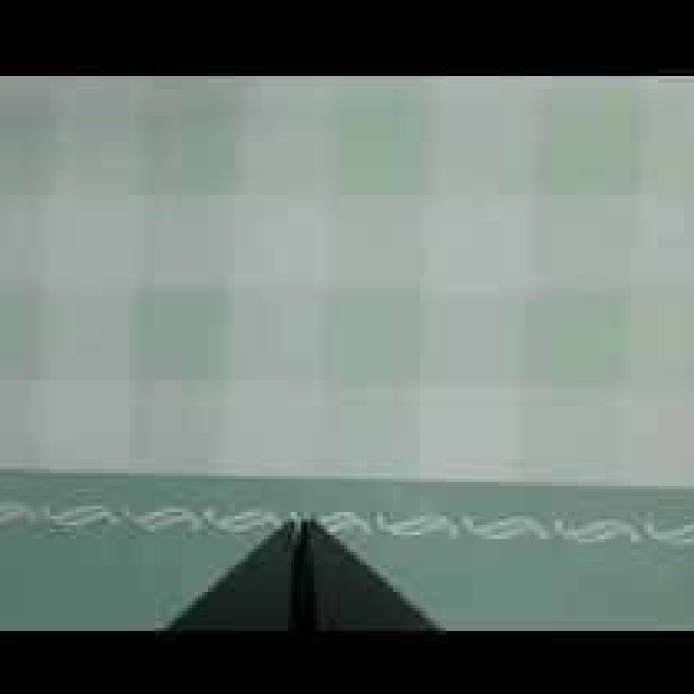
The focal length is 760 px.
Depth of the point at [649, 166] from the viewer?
33.1 centimeters
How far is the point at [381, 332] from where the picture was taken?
32.9 centimeters
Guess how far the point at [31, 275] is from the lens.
34.0 centimeters
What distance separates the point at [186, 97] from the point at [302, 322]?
11.8 centimeters
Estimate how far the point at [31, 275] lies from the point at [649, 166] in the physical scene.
27.3 centimeters
